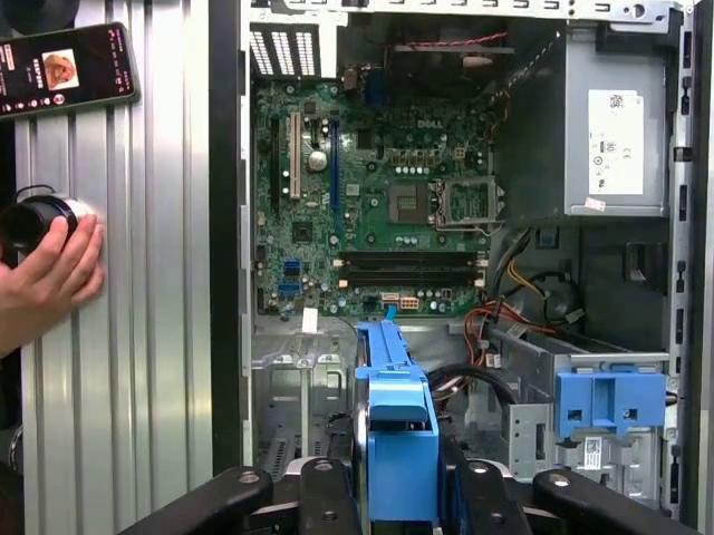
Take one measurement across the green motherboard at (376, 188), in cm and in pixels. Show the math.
Actual span: about 21.8 cm
Endpoints: (376, 105), (376, 312)
Span in the image = 312 - 105 = 207 px
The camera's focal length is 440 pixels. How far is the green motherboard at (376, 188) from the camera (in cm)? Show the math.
Depth = focal length * actual span / span in the image = 440 * 21.8 / 207 = 46.3 cm
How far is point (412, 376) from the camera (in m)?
0.16
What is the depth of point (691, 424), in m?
0.33
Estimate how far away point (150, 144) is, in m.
0.47
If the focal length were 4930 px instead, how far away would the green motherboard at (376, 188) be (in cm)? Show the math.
Depth = focal length * actual span / span in the image = 4930 * 21.8 / 207 = 519.2 cm
